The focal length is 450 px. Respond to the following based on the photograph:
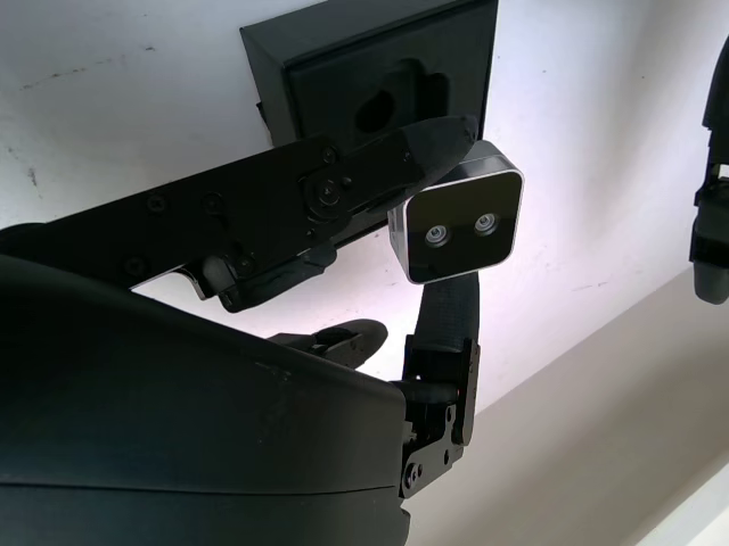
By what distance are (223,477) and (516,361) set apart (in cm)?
54.7

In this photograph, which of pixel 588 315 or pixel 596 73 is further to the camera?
pixel 588 315

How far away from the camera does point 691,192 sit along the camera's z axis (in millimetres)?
480

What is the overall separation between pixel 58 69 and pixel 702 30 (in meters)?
0.369

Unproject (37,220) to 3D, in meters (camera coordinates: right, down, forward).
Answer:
(-0.124, -0.020, 0.163)

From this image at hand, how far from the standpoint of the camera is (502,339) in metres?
0.485

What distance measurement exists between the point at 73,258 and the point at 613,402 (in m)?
0.800

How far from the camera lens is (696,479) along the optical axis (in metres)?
0.642

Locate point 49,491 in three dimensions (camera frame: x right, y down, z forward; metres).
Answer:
(-0.034, 0.023, 0.047)

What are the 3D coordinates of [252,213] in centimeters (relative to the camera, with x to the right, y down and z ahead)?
(-2.2, -1.1, 8.2)

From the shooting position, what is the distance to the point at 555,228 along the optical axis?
1.209ft

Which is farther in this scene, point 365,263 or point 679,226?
point 679,226

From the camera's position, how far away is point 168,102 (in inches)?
6.42

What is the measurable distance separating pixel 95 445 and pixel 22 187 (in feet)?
0.488

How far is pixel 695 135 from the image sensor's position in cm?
39.4

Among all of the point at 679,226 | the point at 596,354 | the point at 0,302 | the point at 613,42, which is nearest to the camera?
the point at 0,302

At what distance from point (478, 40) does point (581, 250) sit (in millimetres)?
311

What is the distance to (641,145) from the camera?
0.353m

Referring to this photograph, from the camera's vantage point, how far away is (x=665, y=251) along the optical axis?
1.881ft

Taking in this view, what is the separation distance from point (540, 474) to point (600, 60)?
24.27 inches

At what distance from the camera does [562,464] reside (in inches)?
27.04

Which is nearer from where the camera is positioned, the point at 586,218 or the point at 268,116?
the point at 268,116

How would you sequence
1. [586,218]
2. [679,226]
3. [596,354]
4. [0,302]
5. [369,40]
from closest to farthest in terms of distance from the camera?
[0,302] → [369,40] → [586,218] → [679,226] → [596,354]
